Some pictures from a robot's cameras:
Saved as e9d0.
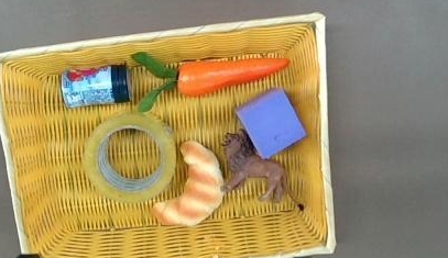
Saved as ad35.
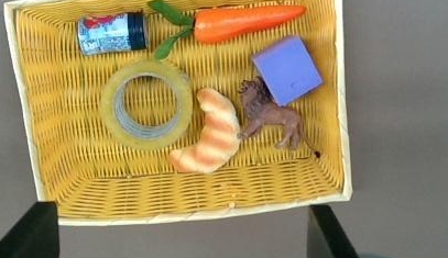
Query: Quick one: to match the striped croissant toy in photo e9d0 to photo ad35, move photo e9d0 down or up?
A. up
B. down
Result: A
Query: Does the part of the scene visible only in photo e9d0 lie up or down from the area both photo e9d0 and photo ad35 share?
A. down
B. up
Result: B
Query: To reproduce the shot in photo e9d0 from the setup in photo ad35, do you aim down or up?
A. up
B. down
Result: A
